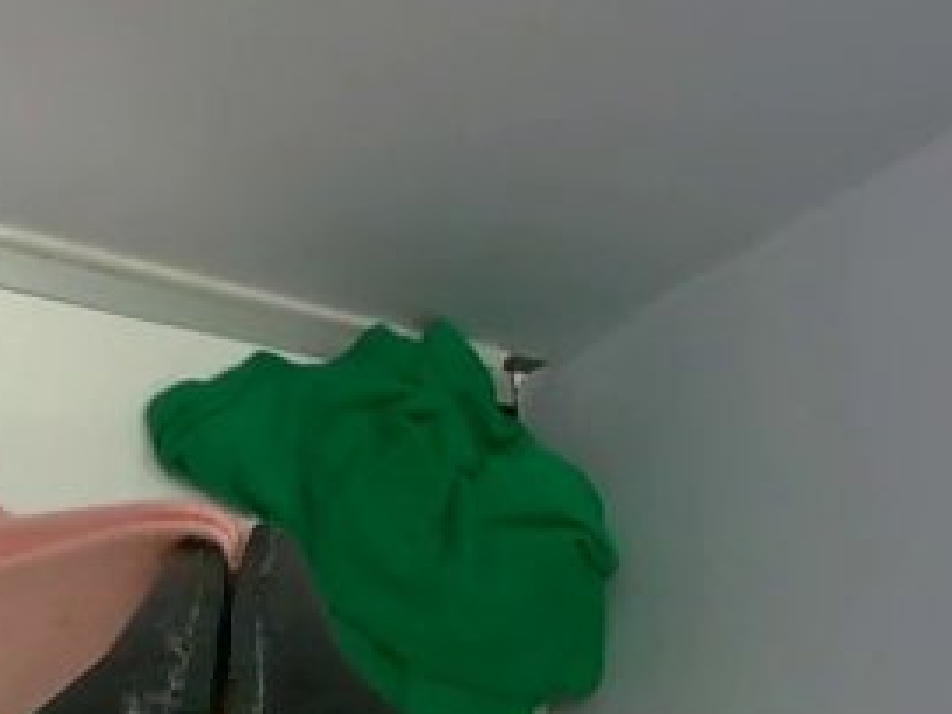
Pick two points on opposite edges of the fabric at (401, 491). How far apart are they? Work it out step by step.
Physical size ≈ 23.7 cm
Edges: (270, 354), (591, 691)
Size in pixels = √((591 - 270)² + (691 - 354)²) = 465 px
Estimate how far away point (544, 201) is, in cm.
64.5
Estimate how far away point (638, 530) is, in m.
0.715
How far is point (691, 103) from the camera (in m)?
0.577
